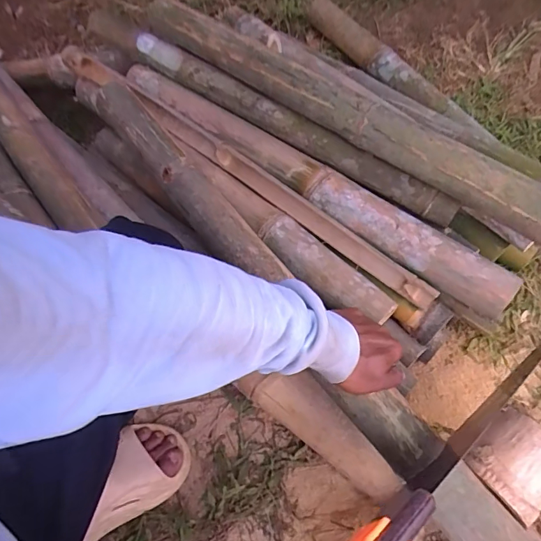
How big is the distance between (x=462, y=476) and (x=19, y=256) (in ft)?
1.449

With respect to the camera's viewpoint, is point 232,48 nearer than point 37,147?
Yes

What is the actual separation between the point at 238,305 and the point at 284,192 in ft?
0.993

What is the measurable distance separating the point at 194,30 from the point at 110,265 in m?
0.502

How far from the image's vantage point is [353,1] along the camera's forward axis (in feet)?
2.913

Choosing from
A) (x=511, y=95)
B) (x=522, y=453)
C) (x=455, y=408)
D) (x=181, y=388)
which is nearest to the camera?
(x=181, y=388)

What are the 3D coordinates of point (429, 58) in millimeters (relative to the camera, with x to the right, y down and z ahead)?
(310, -415, 819)

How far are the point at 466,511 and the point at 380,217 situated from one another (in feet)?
1.120

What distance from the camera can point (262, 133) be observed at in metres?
0.646

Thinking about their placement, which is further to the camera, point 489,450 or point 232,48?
point 232,48

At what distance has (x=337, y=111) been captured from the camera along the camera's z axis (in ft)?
1.829

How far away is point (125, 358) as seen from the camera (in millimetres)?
323

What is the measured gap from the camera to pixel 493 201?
500 millimetres

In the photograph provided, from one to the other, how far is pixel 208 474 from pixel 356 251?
1.270 feet

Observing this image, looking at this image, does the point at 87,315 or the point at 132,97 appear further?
the point at 132,97

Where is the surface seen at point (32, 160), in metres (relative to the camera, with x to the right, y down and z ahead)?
(-0.370, -0.171, 0.653)

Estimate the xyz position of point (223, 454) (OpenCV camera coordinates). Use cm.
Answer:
(-7.0, 27.6, 62.8)

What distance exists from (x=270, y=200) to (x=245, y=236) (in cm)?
10.4

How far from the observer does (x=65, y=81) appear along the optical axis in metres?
0.890

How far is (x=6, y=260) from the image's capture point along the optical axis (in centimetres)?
22.9

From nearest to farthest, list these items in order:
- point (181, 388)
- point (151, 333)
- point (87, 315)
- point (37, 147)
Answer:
point (87, 315) → point (151, 333) → point (181, 388) → point (37, 147)

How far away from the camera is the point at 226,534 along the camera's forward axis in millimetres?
572

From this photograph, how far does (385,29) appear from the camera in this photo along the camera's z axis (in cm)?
86.6
